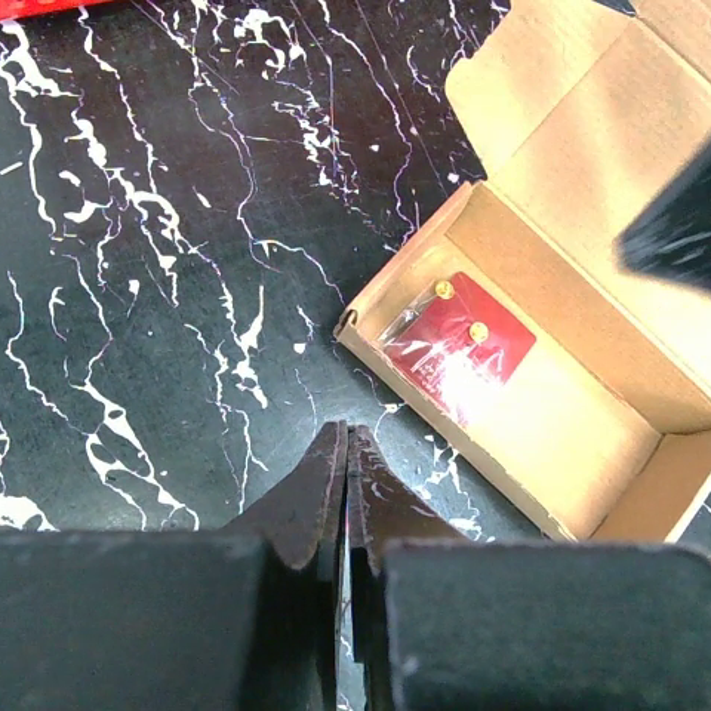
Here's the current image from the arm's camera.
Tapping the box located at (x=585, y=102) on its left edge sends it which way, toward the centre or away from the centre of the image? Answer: away from the centre
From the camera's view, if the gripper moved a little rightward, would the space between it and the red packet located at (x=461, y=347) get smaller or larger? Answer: smaller
